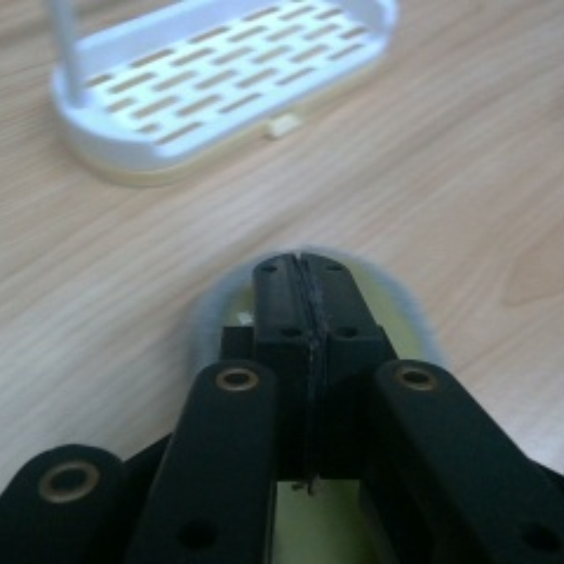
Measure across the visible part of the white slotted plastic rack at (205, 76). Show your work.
Real size ~ 12.3 cm
Edges: (55, 91), (334, 91)
Size in pixels = 334 - 55 = 279 px
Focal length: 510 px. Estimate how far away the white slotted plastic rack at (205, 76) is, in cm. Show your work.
Distance from the camera = focal length * real size / size in pixels = 510 * 12.3 / 279 = 22.5 cm
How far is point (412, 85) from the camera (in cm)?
25.5
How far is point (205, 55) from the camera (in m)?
0.236
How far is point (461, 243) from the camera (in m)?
0.212
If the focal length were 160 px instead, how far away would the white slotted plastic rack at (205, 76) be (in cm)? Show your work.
Distance from the camera = focal length * real size / size in pixels = 160 * 12.3 / 279 = 7.1 cm
